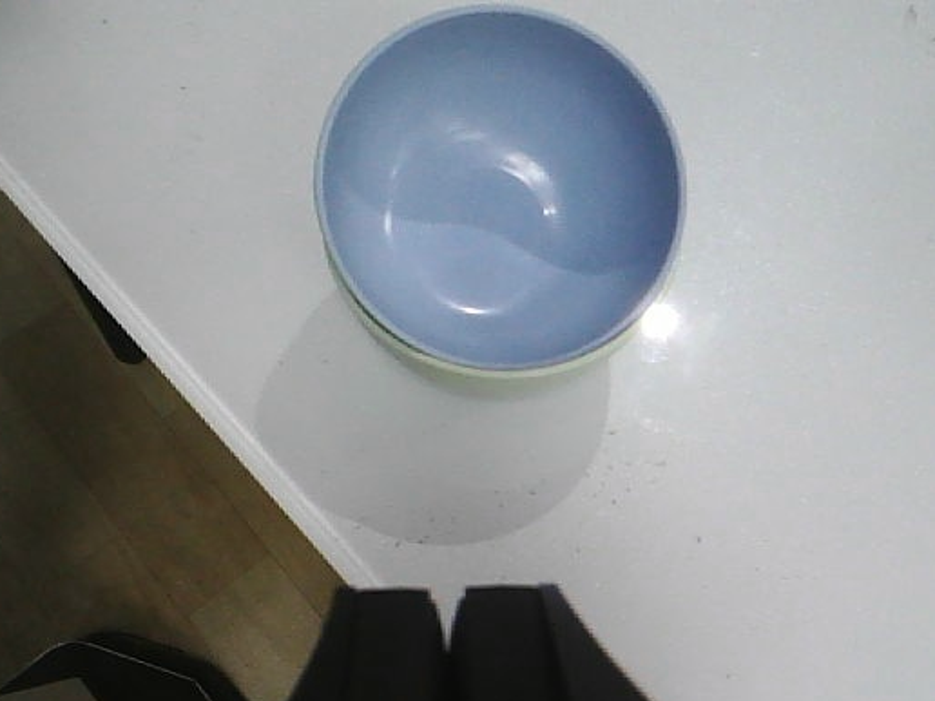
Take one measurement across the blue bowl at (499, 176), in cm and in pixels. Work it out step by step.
Actual span ≈ 13.4 cm
Edges: (315, 197), (679, 181)
Apparent span = √((679 − 315)² + (197 − 181)²) = 364 px
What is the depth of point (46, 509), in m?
1.16
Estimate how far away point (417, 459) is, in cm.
36.1
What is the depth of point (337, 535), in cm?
35.0
